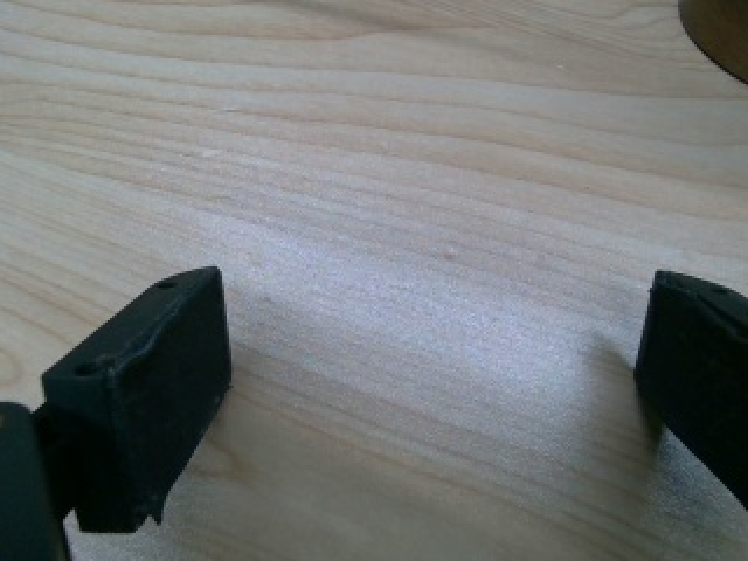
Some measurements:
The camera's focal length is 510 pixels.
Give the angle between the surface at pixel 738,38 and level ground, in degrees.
About 86 degrees.
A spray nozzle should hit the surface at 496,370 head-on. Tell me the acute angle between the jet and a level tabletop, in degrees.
About 90 degrees.
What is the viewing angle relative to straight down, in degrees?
About 27 degrees.
